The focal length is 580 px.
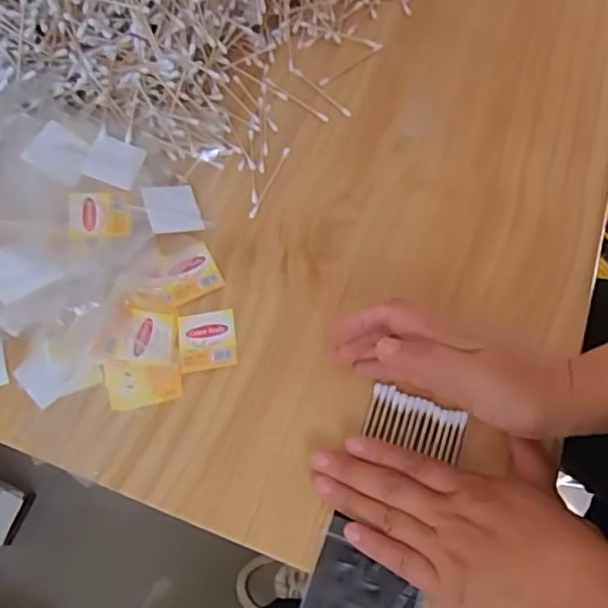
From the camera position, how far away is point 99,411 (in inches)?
15.20

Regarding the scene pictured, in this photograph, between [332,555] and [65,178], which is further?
[65,178]

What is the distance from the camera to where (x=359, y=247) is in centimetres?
42.5

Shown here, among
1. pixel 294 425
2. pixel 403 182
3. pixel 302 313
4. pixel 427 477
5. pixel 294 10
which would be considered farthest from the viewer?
pixel 294 10

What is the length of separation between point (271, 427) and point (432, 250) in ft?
0.553

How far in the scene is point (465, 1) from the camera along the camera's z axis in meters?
0.545

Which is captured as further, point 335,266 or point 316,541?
point 335,266

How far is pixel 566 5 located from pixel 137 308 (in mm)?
475

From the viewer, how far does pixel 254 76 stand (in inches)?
20.03

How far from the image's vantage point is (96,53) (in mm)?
458

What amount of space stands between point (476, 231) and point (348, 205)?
0.096 meters

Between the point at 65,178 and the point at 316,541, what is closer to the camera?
the point at 316,541

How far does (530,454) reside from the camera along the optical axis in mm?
335

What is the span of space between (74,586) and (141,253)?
0.644 m

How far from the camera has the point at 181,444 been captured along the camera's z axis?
0.370 m

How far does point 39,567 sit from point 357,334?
745mm

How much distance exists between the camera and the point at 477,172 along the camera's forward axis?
45.3 centimetres

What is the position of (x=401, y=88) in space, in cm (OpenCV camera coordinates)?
(8.5, -18.7, 50.3)

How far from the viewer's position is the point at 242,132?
48.1 cm

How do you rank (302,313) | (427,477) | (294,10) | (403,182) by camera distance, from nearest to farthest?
(427,477)
(302,313)
(403,182)
(294,10)

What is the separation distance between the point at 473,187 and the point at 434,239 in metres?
0.063

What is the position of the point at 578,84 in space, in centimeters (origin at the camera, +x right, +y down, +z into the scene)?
(23.1, -18.5, 48.8)

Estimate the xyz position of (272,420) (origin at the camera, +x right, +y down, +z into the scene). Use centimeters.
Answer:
(-2.0, 7.5, 37.4)
